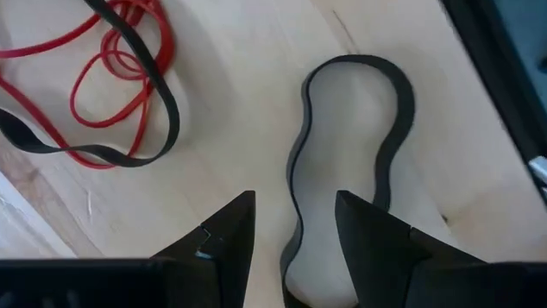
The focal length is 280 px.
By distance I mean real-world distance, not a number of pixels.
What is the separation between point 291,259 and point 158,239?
0.072 meters

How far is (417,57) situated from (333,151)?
2.44 inches

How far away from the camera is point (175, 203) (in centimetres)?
14.5

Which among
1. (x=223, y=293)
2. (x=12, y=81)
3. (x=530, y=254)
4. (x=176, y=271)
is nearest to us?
(x=176, y=271)

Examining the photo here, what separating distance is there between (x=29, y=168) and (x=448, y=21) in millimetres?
221

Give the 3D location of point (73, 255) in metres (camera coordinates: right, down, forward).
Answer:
(-0.107, 0.055, 0.148)

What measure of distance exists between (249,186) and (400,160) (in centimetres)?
8.0

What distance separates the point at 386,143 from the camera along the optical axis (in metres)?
0.143

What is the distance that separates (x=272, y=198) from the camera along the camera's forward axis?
0.147 meters

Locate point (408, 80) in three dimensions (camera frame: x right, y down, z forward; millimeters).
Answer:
(67, -36, 138)

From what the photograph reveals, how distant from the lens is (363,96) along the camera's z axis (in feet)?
0.459

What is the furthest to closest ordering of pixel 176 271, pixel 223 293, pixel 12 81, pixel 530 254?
pixel 530 254
pixel 12 81
pixel 223 293
pixel 176 271

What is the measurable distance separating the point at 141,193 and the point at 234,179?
0.160 ft

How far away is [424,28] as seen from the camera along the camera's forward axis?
136mm

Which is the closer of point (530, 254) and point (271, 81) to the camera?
point (271, 81)

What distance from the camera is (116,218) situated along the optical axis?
0.478ft

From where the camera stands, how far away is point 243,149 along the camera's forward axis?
0.466ft

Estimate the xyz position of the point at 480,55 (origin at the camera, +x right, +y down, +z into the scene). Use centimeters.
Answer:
(10.4, -4.9, 13.8)

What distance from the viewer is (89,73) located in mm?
133

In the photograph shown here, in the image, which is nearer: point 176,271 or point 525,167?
point 176,271

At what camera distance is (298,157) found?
0.143 m

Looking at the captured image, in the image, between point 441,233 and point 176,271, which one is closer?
point 176,271

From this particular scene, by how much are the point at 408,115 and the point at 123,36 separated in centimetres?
13.8
